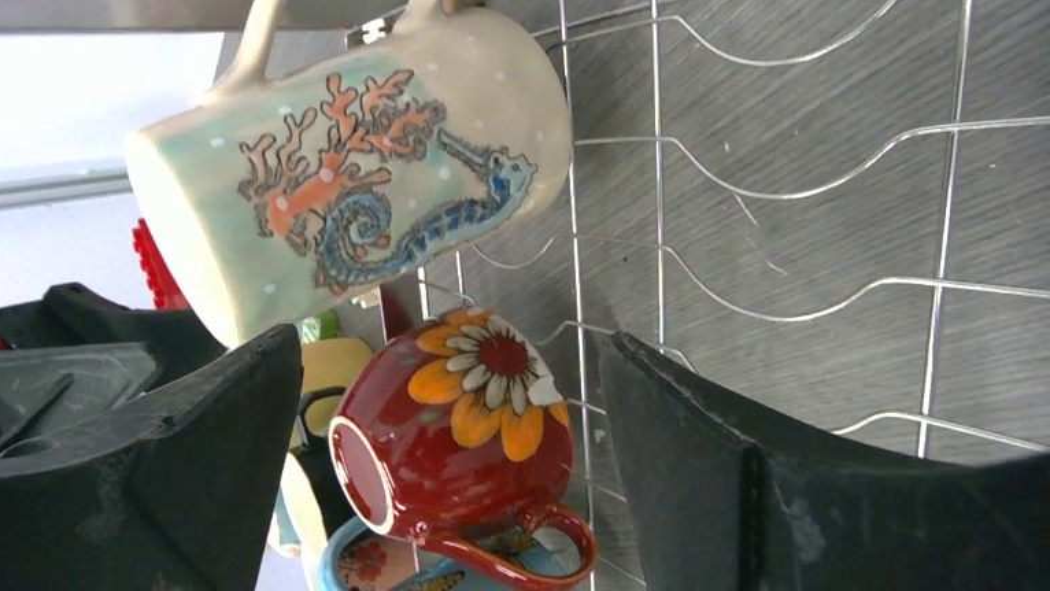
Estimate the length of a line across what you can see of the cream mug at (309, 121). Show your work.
Actual size: about 14.5 cm
Opposite edges: (137, 200), (520, 26)
Size in the image = sqrt((520 - 137)^2 + (200 - 26)^2) = 421 px
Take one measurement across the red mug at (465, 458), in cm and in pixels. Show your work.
Actual size: about 11.0 cm
Opposite edges: (342, 484), (571, 436)
Size in the image = sqrt((571 - 342)^2 + (484 - 436)^2) = 234 px
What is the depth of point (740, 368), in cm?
24.8
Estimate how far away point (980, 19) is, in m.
0.164
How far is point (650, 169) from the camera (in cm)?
26.1
